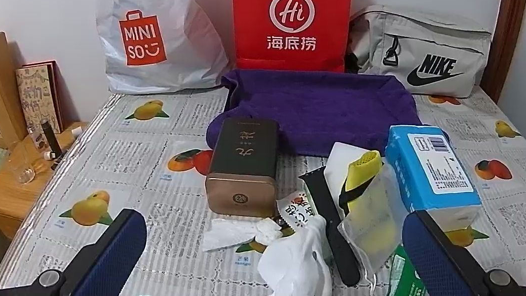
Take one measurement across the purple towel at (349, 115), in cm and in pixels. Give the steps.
Real size ~ 34.1 cm
Edges: (225, 108), (419, 119)
Size in pixels = sqrt((419 - 225)**2 + (119 - 108)**2) = 194 px
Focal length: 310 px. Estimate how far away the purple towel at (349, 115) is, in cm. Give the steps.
Depth = focal length * real size / size in pixels = 310 * 34.1 / 194 = 54.5 cm
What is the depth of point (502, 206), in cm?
36.5
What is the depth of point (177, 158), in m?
0.44
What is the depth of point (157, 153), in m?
0.45
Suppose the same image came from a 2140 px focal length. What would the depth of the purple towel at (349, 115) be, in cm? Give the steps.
Depth = focal length * real size / size in pixels = 2140 * 34.1 / 194 = 376.2 cm
